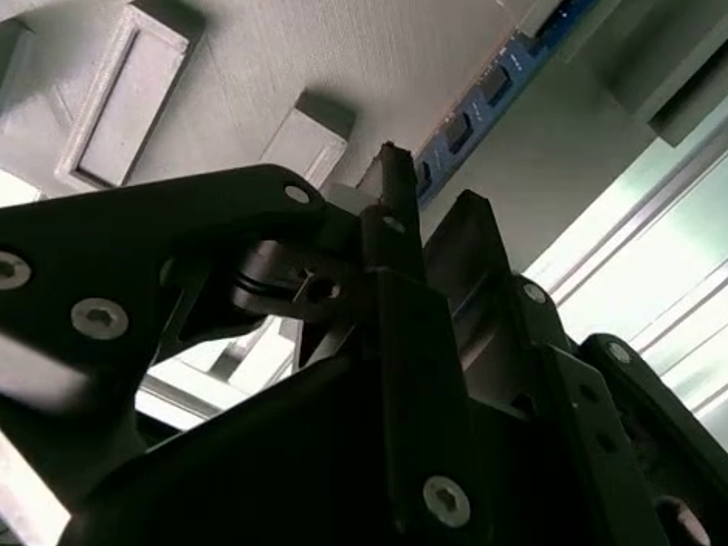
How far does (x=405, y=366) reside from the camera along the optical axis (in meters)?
0.08

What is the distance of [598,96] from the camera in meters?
0.16

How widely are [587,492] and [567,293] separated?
144mm

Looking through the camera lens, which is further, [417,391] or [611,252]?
[611,252]

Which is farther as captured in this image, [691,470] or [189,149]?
[189,149]

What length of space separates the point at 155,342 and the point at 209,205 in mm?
30

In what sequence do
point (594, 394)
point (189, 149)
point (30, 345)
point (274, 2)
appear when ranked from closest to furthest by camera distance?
point (30, 345) < point (594, 394) < point (274, 2) < point (189, 149)

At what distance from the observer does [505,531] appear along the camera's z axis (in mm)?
71

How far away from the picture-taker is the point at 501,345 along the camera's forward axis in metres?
0.11

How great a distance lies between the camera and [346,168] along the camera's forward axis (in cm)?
18.1

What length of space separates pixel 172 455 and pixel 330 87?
12.4cm

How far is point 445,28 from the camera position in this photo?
0.16 meters

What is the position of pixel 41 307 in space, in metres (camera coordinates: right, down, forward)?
(-0.036, 0.004, 0.069)

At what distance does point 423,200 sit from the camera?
0.16 meters

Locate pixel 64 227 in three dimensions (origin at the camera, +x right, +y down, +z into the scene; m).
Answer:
(-0.039, -0.006, 0.080)

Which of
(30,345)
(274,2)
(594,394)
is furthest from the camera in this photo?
(274,2)

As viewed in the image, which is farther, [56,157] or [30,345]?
[56,157]

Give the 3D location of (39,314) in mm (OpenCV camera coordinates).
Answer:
(-36, 4, 68)

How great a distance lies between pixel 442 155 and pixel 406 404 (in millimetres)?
97

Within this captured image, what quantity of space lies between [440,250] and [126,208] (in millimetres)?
77

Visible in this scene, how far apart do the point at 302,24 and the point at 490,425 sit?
11.7cm

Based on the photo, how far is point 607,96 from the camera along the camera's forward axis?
16.3 centimetres

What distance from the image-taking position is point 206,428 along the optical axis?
0.07 meters
